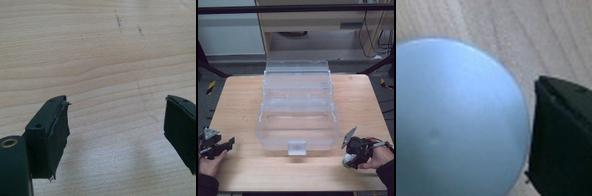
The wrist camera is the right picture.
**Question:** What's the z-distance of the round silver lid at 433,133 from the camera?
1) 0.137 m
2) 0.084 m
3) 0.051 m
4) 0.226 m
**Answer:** 2

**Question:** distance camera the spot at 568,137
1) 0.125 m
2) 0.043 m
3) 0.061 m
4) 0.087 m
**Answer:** 4

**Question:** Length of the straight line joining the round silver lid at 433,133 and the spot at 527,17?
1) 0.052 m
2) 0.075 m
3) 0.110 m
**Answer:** 2

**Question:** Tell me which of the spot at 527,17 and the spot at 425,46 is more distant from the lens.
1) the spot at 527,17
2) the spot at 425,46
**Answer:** 1

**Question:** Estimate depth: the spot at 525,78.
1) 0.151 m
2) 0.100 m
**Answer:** 1

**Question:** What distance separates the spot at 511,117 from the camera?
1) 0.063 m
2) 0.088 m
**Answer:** 2

